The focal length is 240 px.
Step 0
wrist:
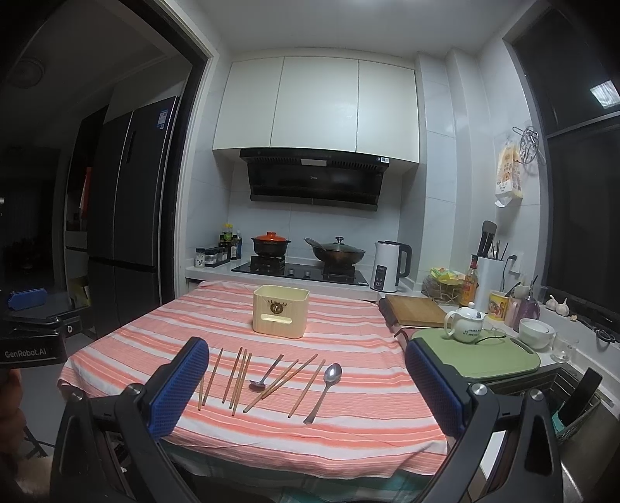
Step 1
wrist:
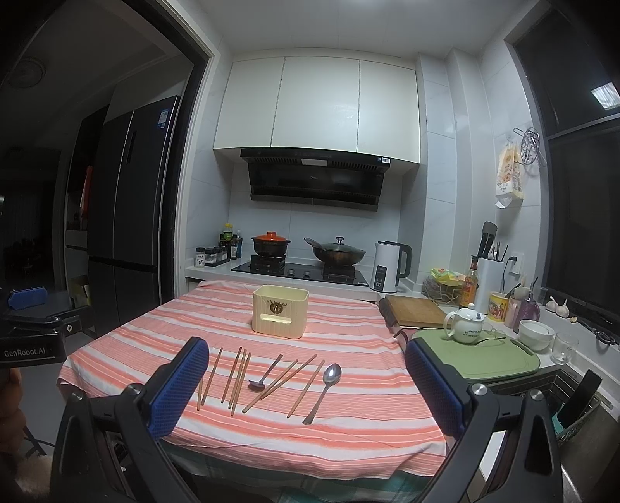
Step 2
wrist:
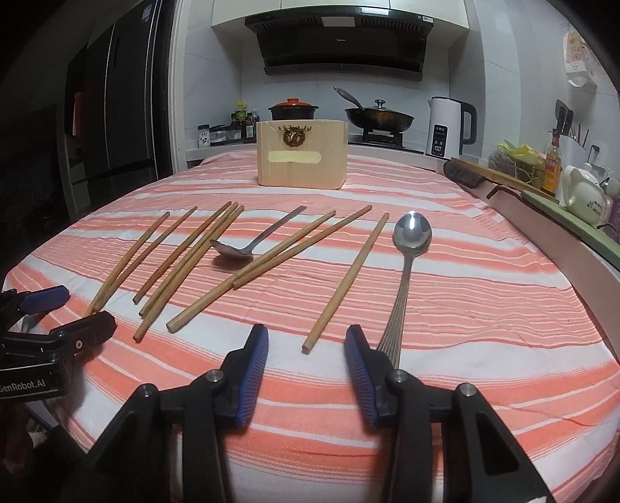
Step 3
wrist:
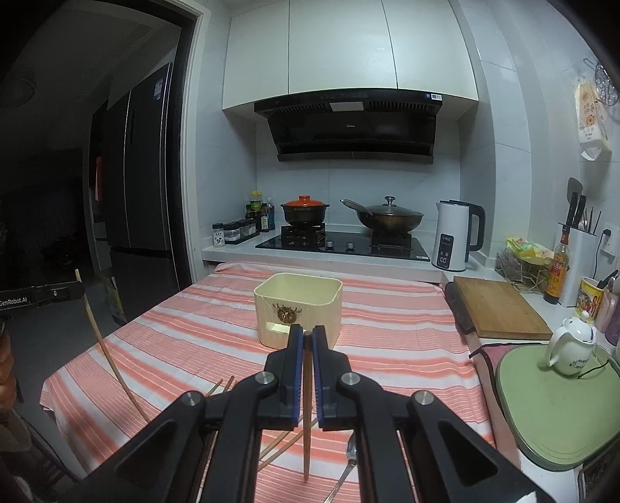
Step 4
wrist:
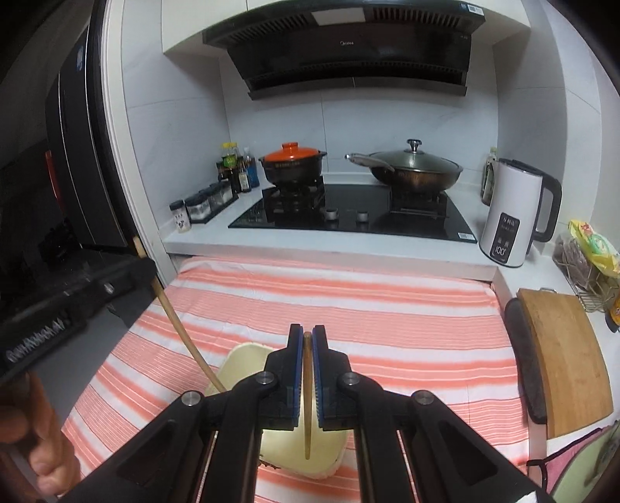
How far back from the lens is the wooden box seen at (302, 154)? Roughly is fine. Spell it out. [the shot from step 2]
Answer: Thirty-eight centimetres
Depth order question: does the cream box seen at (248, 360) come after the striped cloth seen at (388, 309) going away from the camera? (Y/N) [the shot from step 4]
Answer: N
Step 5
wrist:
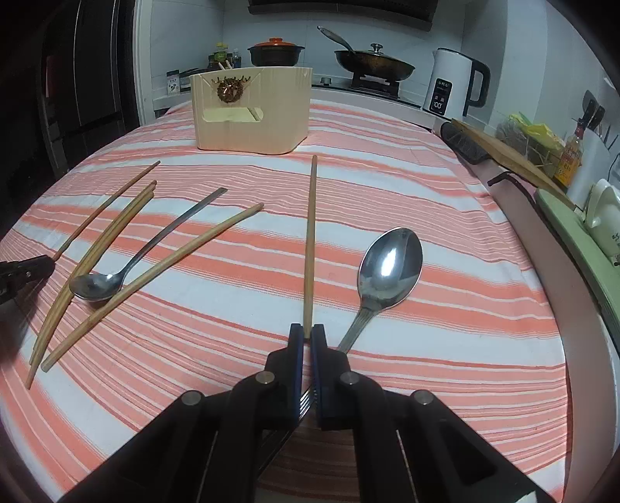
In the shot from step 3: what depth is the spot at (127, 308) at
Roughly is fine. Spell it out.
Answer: One hundred forty-six centimetres
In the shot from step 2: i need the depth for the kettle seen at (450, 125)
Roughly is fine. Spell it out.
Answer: Sixty-two centimetres
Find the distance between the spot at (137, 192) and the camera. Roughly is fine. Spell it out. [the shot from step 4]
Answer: Sixty-one centimetres
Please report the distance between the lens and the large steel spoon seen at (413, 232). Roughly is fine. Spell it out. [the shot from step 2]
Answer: Twenty-two centimetres
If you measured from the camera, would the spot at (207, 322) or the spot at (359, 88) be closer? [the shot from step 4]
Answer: The spot at (207, 322)
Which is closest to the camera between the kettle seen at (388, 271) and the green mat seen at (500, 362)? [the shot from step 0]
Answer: The green mat
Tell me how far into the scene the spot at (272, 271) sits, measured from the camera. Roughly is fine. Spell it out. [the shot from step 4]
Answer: Sixty centimetres
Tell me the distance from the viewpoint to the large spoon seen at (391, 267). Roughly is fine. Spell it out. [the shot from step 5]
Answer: Fourteen centimetres
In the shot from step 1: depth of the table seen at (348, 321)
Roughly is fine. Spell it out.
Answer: Eighty-eight centimetres
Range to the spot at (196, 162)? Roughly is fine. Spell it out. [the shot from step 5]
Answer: Twenty-eight centimetres
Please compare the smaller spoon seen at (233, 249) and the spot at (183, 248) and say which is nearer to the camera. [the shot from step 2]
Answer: The smaller spoon seen at (233, 249)
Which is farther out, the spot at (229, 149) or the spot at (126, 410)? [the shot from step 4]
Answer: The spot at (229, 149)
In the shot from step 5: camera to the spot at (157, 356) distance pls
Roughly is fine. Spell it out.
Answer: Eleven centimetres
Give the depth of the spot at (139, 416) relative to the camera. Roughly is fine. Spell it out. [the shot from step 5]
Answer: Eight centimetres
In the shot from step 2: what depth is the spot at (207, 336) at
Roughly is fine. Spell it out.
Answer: Thirteen centimetres
